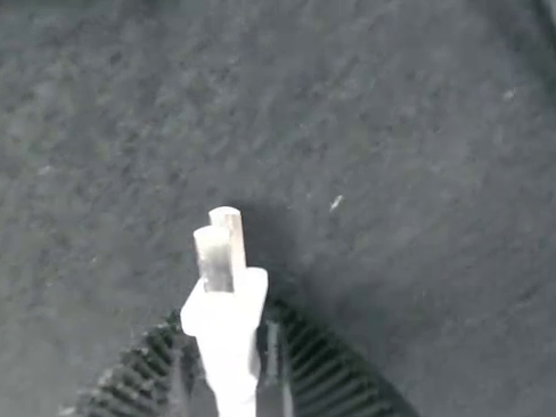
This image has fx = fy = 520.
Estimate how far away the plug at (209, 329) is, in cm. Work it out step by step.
Actual span ≈ 1.5 cm
Edge pixels: (184, 328), (255, 333)
Span in the image = √((255 - 184)² + (333 - 328)²) = 71 px
Depth = focal length · actual span / span in the image = 520 · 1.5 / 71 = 11.0 cm
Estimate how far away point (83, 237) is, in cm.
11.6
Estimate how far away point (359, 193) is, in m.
0.112
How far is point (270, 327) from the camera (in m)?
0.117
